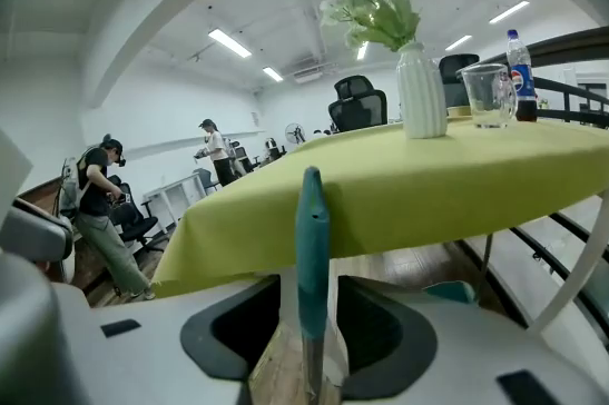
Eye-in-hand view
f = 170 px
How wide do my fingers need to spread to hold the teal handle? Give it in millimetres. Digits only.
17
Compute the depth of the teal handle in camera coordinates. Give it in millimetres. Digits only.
81
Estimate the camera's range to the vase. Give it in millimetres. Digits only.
169
